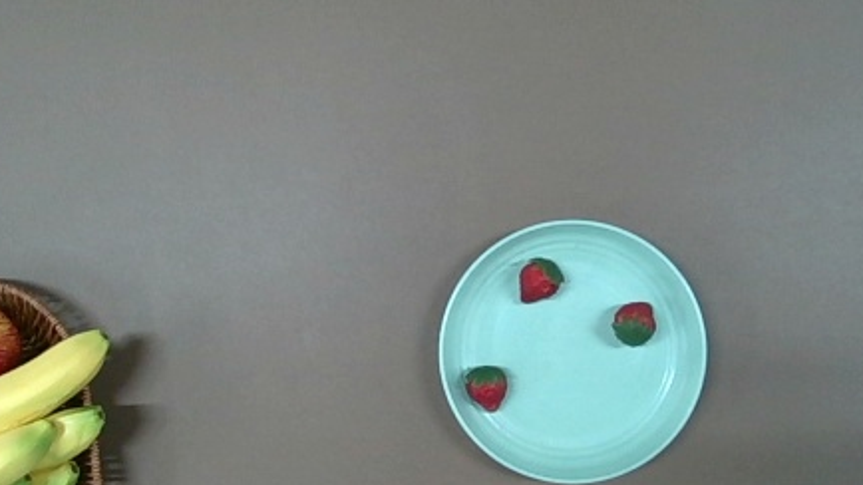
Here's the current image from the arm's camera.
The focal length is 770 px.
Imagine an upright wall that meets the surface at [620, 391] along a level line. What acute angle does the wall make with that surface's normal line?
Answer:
4°
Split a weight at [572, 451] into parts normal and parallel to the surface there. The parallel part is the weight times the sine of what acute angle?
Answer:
25°
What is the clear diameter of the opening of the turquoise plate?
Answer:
188 millimeters
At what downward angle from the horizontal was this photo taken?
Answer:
85°
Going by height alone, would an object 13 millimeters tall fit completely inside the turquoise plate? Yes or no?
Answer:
yes
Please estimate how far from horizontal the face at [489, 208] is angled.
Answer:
0°
